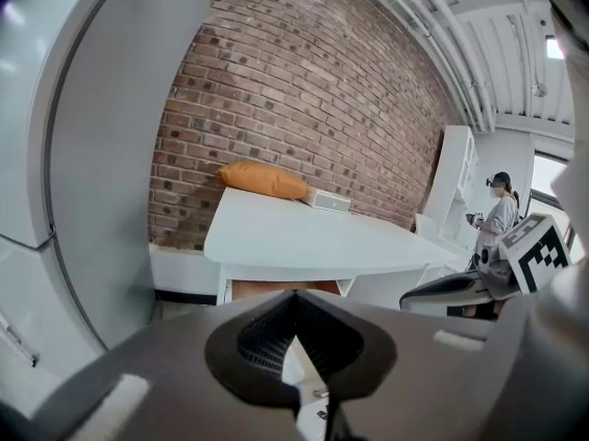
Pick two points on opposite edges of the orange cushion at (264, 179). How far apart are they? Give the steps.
Actual span ≈ 35.4 cm
Endpoints: (220, 169), (308, 189)
Apparent span = √((308 - 220)² + (189 - 169)²) = 90 px
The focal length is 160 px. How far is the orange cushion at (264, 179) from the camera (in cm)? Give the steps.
Distance = focal length × actual span / apparent span = 160 × 35.4 / 90 = 62.9 cm
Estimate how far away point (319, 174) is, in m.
0.88
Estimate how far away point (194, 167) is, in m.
0.62
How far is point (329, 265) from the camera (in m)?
0.25
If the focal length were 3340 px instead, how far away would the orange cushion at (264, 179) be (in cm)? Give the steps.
Distance = focal length × actual span / apparent span = 3340 × 35.4 / 90 = 1313.7 cm
